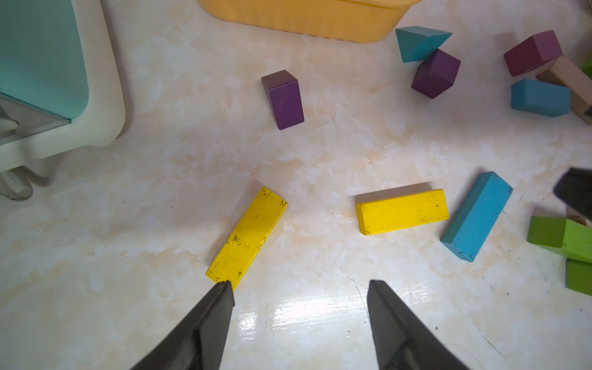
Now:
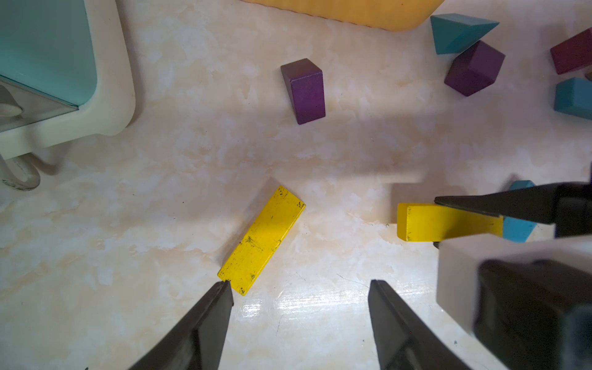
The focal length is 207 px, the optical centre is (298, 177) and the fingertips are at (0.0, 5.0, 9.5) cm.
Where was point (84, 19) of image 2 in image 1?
[76, 41]
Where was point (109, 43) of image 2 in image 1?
[100, 61]
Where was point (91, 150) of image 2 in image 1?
[82, 161]
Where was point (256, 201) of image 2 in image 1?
[242, 202]
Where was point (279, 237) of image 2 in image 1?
[264, 234]
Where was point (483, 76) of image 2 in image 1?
[443, 80]
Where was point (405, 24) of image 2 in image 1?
[372, 36]
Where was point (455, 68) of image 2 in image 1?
[419, 74]
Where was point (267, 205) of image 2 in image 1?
[252, 205]
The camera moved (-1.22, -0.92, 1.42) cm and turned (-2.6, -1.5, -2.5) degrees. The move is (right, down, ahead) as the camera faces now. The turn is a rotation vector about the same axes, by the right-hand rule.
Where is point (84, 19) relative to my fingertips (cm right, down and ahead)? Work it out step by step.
In image 1: (76, 41)
Lens distortion: small
Without the rotation = (76, 41) rotated by (2.6, 1.5, 2.5) degrees = (87, 21)
Shift in x = 87 − 84 = 3 px, too small to triangulate
Estimated depth ≈ 15.1 cm
Right of the camera ≈ -15.8 cm
Down from the camera ≈ -10.8 cm
From the fingertips = (right, down, depth) − fingertips = (-15.8, -10.8, 15.1) − (0.0, 5.0, 9.5) = (-15.8, -15.8, 5.6) cm
Is that point where the fingertips would close? no
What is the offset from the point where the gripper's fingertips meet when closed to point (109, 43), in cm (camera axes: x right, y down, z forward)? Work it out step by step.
In image 1: (100, 61)
Lens distortion: small
Without the rotation = (100, 61) rotated by (2.6, 1.5, 2.5) degrees = (110, 43)
Shift in x = 110 − 109 = 1 px, too small to triangulate
Estimated depth ≈ 16.3 cm
Right of the camera ≈ -15.0 cm
Down from the camera ≈ -9.9 cm
From the fingertips = (right, down, depth) − fingertips = (-15.0, -9.9, 16.3) − (0.0, 5.0, 9.5) = (-15.0, -14.9, 6.8) cm
Is that point where the fingertips would close? no
